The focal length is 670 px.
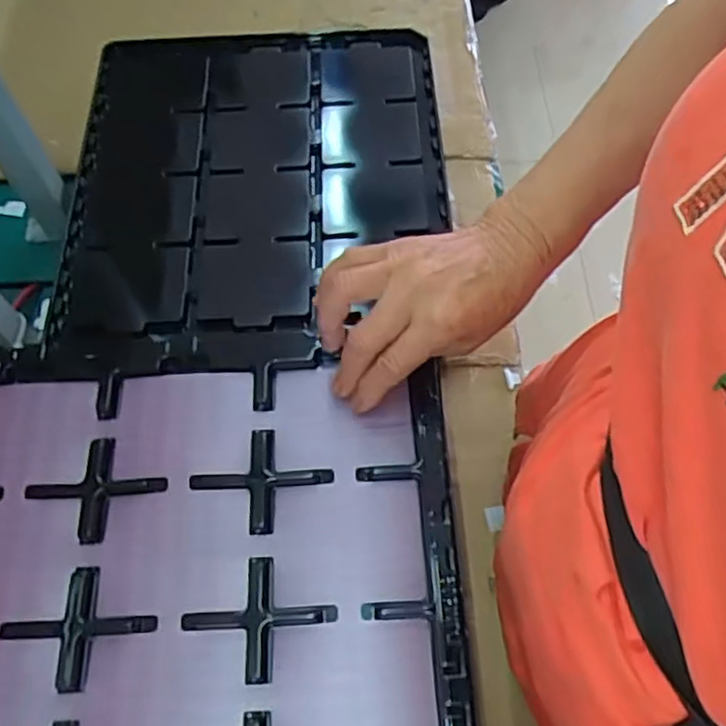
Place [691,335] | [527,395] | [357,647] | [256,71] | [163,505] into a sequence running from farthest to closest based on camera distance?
[256,71], [527,395], [163,505], [357,647], [691,335]

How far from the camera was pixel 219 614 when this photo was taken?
0.387m

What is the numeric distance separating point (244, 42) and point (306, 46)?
0.214ft

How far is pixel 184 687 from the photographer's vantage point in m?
0.371

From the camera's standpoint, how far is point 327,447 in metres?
0.431

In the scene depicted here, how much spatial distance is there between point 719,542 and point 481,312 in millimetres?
216

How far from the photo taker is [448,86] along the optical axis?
0.728 meters

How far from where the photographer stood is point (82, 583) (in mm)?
396

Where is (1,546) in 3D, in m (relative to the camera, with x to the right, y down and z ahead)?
(-0.220, 0.112, 0.409)

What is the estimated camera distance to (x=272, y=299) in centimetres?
55.8

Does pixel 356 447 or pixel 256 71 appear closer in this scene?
pixel 356 447

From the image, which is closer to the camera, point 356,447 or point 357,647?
point 357,647

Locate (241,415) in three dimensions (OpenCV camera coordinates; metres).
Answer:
(-0.080, 0.034, 0.440)

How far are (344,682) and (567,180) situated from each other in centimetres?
31.4

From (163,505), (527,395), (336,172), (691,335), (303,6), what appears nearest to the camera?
(691,335)

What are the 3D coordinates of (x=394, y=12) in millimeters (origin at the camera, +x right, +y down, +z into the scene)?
(38, -417, 799)

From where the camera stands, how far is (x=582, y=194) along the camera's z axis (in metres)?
0.399

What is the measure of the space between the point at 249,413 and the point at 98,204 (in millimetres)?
323

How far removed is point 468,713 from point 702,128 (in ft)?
0.996

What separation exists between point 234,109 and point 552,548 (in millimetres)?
544

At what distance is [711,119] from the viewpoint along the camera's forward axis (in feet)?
0.606

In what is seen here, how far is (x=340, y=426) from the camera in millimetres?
436

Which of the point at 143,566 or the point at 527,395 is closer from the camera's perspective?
the point at 143,566
